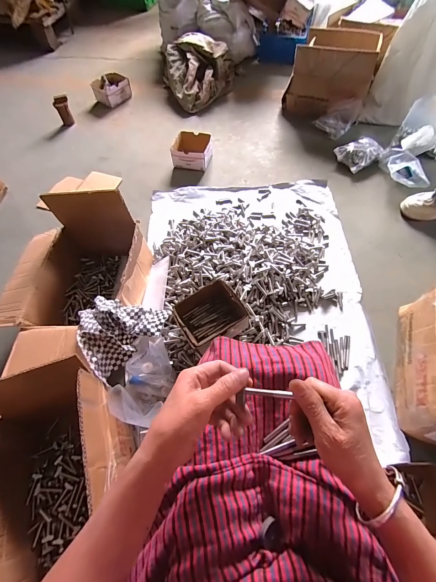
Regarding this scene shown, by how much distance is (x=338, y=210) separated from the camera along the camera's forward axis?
1044 mm

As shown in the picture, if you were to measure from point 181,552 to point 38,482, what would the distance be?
0.50 meters

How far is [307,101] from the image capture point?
4.378 feet

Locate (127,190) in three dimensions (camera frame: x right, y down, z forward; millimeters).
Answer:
(-382, -424, 1149)

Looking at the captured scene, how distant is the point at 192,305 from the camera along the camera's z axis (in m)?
0.71

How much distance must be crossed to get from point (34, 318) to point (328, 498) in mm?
761

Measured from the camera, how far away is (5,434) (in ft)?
1.91

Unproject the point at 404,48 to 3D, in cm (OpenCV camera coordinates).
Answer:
(76.6, -99.7, 112.2)

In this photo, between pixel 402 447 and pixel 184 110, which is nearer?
pixel 402 447

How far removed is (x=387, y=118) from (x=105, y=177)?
4.550 ft

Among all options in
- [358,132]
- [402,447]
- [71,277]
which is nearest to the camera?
[402,447]

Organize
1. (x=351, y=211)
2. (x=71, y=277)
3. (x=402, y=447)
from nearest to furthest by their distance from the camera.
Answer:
(x=402, y=447) → (x=71, y=277) → (x=351, y=211)

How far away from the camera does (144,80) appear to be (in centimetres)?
163.7

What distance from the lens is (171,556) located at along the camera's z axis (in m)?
0.30

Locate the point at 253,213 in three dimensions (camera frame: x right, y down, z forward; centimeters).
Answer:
(13.9, -30.1, 105.9)

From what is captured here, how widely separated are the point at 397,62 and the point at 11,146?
71.13 inches

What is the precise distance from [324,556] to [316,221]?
936mm

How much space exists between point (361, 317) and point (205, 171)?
86.7 cm

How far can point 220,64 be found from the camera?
1.46m

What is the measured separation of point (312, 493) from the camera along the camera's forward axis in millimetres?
325

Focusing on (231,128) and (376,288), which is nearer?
(376,288)

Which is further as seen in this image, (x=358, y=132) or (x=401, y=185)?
(x=358, y=132)

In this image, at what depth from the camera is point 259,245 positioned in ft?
2.98
